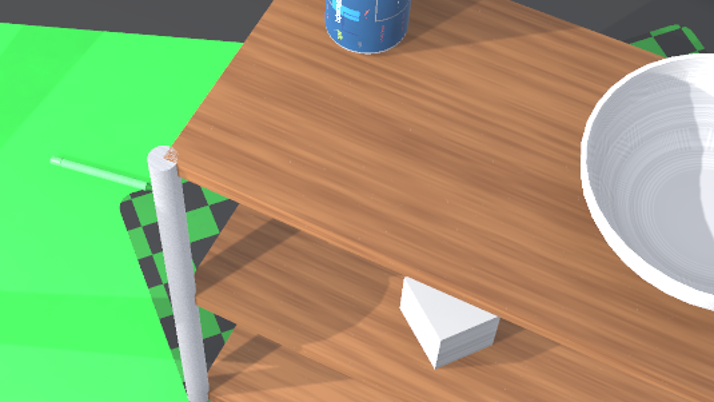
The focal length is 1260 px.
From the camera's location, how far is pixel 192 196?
113.7 cm

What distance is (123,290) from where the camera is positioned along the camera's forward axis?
3.553 ft

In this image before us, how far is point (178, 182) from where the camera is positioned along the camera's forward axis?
2.508 ft

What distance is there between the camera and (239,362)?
1.034m

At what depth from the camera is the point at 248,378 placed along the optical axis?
3.369 ft

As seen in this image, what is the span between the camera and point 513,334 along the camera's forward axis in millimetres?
878

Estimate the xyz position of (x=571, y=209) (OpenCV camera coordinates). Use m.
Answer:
(0.124, 0.005, 0.743)

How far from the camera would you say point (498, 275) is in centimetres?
71.6

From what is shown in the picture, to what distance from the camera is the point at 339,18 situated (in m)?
0.778

